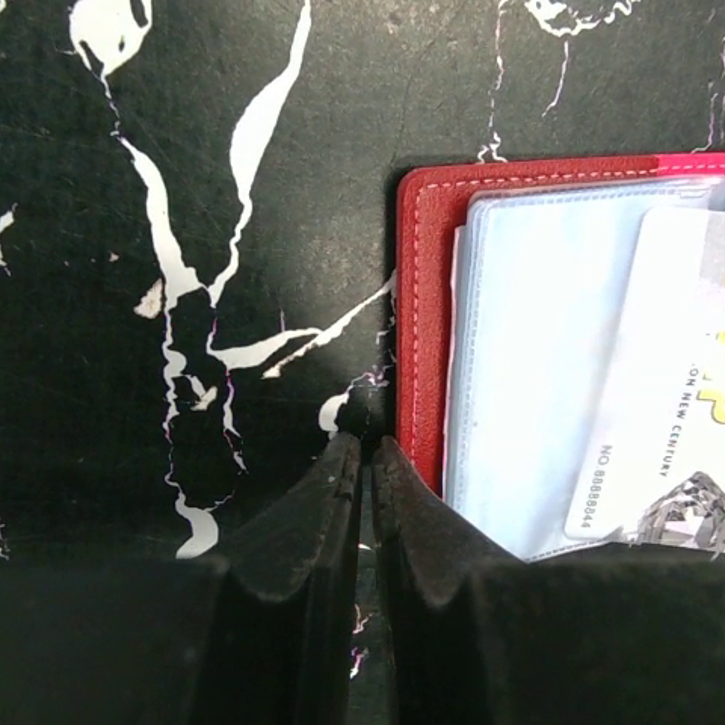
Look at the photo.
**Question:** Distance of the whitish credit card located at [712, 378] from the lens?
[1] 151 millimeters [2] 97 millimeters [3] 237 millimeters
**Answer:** [1]

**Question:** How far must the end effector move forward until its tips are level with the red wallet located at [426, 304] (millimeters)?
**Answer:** 15 millimeters

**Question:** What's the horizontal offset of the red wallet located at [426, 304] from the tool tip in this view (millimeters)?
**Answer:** 13 millimeters to the right

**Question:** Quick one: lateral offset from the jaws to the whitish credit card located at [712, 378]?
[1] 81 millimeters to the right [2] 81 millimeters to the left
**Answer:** [1]

